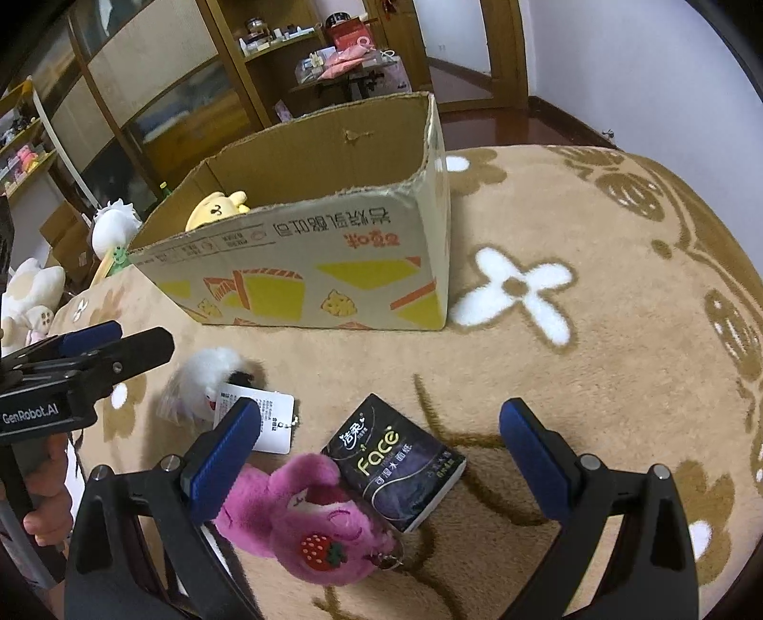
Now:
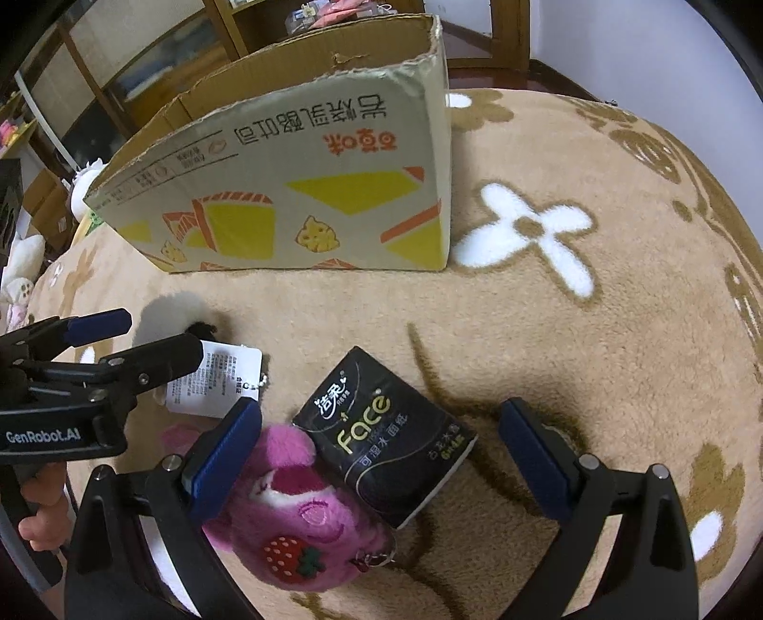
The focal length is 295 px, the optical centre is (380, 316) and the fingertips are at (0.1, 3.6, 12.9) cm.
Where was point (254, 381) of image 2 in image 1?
[287, 421]
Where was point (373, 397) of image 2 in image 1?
[386, 432]
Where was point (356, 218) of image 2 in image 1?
[370, 293]
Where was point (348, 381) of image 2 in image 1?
[366, 420]
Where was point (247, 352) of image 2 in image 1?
[281, 397]
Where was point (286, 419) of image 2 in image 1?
[315, 450]
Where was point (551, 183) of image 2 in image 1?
[537, 242]
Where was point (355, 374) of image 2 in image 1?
[371, 415]
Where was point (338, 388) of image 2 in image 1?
[358, 426]
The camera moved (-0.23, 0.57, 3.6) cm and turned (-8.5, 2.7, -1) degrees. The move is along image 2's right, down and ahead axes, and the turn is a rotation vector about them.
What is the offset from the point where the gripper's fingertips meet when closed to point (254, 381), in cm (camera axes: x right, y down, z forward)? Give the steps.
Same point in image 1: (287, 421)
Lens distortion: too large to triangulate
Depth by eye ≈ 14.2 cm
Right of the camera ≈ -6.6 cm
Down from the camera ≈ 3.4 cm
Offset = (right, down, depth) - fingertips = (-6.6, 3.4, 14.2) - (0.1, 3.6, 12.9) = (-6.7, -0.2, 1.3) cm
Between the fingers? no
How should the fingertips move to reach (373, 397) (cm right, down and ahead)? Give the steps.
Same point in image 1: (386, 432)
Lens distortion: too large to triangulate
Depth by eye ≈ 11.0 cm
Right of the camera = (x - centre x) × depth / focal length = (373 - 380) × 11.0 / 295 = -0.3 cm
Down from the camera = (y - centre y) × depth / focal length = (397 - 316) × 11.0 / 295 = 3.0 cm
Offset = (right, down, depth) - fingertips = (-0.3, 3.0, 11.0) - (0.1, 3.6, 12.9) = (-0.4, -0.6, -1.9) cm
Between the fingers? maybe
